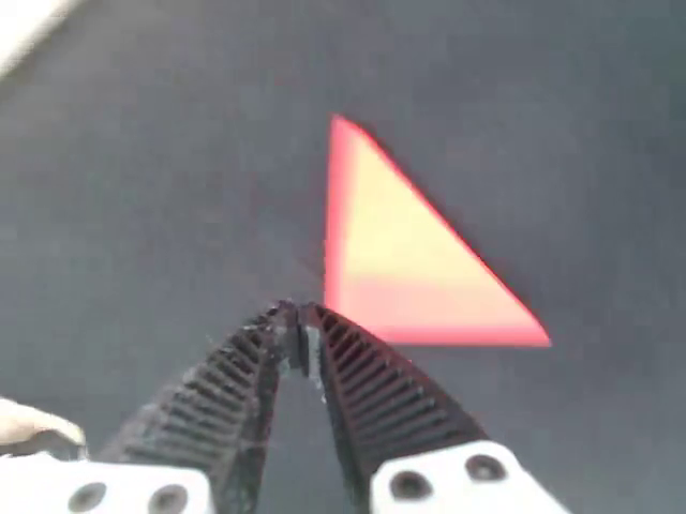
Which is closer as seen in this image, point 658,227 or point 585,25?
point 585,25

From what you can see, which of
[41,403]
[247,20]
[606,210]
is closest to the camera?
[247,20]

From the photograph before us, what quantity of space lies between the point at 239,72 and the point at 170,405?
0.081 m

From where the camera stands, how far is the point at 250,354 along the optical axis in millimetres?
103

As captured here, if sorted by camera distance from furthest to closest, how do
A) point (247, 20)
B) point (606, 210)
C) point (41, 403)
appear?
point (41, 403) → point (606, 210) → point (247, 20)

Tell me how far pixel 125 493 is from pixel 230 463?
16mm

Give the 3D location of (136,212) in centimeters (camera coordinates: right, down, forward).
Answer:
(-5.7, -1.1, 14.0)

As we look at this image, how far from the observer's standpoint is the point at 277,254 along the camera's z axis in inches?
5.77

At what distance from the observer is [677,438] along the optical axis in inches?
7.36

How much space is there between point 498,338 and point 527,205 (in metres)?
0.048

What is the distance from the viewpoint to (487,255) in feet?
0.486

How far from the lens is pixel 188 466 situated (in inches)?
3.09

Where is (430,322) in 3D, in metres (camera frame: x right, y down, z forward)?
(0.031, 0.024, 0.159)

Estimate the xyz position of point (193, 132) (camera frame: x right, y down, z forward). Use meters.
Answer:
(-0.038, -0.031, 0.130)

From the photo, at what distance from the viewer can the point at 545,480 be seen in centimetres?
19.5

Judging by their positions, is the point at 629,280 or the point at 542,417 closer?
the point at 629,280

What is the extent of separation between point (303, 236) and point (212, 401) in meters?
0.063

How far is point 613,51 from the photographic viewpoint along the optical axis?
123mm

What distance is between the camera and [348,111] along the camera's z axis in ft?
0.421

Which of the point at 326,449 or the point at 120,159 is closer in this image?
the point at 120,159

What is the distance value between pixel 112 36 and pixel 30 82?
0.082ft

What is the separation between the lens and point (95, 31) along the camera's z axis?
118 mm

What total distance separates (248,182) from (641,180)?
0.111 meters
